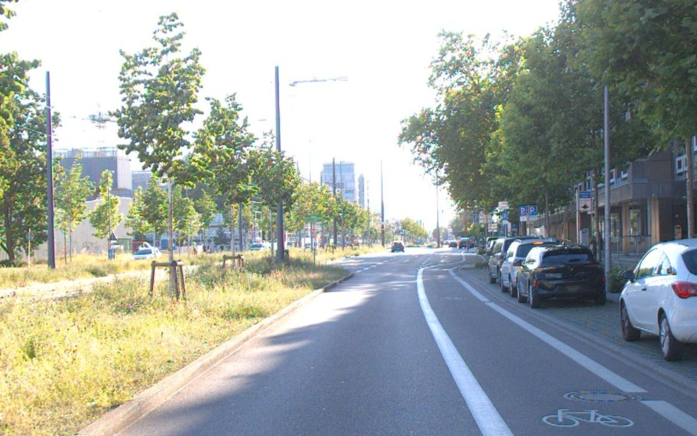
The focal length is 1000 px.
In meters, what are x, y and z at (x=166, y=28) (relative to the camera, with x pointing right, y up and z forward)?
(-4.00, 3.99, 22.34)

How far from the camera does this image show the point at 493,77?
77.4 meters

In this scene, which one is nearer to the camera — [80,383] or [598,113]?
[80,383]

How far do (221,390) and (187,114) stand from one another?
12.0 metres

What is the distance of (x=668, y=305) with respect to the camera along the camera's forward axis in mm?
12576

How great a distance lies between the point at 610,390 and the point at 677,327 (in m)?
2.20

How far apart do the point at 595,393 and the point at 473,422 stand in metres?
2.24

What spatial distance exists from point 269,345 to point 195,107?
7.65 metres

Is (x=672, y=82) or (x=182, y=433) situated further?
(x=672, y=82)

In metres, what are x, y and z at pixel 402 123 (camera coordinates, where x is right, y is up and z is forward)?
(4.24, 7.11, 79.19)

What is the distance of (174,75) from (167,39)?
0.94m

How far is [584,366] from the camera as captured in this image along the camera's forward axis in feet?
41.5

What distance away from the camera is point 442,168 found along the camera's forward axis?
248 feet

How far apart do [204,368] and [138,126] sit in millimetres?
10514

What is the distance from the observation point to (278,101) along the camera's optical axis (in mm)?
50772

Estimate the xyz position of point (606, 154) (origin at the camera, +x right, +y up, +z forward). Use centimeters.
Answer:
(722, 169, 2762)

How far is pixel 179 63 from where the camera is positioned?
71.4 feet

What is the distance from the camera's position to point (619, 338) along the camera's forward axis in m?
15.6

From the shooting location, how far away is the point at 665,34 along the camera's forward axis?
21.7 metres

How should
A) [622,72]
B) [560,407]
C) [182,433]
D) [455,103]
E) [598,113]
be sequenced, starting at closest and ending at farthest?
[182,433] < [560,407] < [622,72] < [598,113] < [455,103]

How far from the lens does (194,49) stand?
852 inches

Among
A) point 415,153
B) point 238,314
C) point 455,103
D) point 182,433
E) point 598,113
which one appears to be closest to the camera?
point 182,433

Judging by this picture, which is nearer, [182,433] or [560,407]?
[182,433]
